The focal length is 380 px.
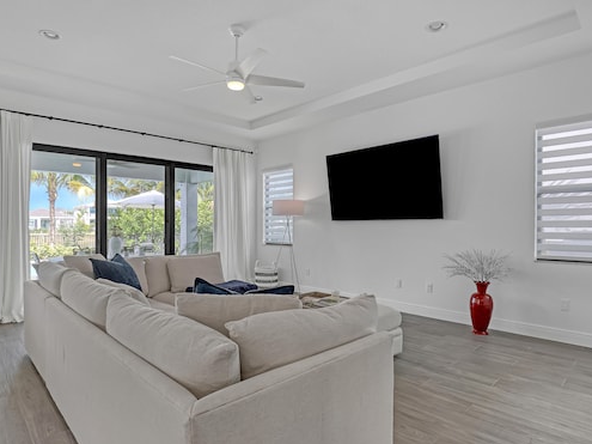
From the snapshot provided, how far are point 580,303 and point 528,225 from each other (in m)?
0.85

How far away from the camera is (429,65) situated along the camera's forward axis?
4079mm

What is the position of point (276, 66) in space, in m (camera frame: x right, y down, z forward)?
(-0.21, -1.65, 4.09)

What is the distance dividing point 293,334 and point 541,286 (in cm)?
352

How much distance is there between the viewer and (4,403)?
7.68 ft

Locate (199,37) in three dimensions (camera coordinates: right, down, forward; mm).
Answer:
(-883, -1668, 3473)

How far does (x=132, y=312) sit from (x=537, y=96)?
13.9ft

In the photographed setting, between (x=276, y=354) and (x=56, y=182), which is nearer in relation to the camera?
(x=276, y=354)

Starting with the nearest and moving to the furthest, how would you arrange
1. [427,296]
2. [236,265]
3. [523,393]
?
1. [523,393]
2. [427,296]
3. [236,265]

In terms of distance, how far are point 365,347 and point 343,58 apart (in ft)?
10.5

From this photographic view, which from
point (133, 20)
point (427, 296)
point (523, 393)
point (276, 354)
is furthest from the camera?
point (427, 296)

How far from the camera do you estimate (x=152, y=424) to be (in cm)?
117

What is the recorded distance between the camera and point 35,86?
4.24m

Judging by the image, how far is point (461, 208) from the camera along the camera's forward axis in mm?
4523

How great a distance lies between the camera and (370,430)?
162 centimetres

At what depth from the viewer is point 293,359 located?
139 cm

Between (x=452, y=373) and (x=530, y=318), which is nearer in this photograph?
(x=452, y=373)

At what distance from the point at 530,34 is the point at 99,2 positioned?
3570mm

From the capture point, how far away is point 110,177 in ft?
17.6

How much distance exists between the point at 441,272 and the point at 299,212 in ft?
7.49

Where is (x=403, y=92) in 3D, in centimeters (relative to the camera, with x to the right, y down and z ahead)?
(126, -152, 459)

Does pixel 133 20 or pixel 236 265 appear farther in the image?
pixel 236 265

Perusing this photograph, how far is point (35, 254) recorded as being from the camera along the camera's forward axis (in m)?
4.69
